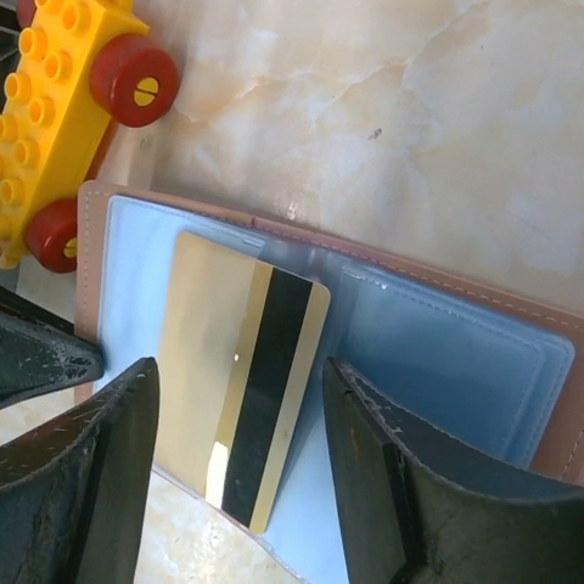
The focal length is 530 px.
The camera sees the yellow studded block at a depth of 17.5 centimetres.
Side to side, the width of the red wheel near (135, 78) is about 2.7 centimetres.
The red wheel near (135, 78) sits 16.3 centimetres from the camera.
